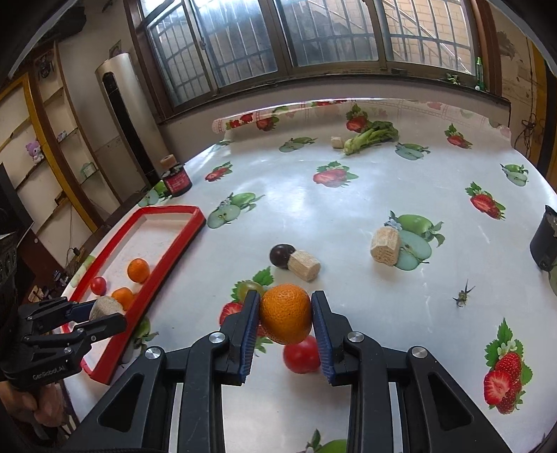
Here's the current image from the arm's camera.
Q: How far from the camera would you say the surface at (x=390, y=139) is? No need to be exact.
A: Somewhere near 42 cm.
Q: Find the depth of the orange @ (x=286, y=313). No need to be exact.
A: It's 11 cm away.
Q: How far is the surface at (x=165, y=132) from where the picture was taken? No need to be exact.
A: Around 186 cm.
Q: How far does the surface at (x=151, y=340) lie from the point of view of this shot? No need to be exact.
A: It's 19 cm away.
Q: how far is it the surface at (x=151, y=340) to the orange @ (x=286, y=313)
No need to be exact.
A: Just about 20 cm.
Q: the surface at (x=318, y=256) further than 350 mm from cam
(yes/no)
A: No.
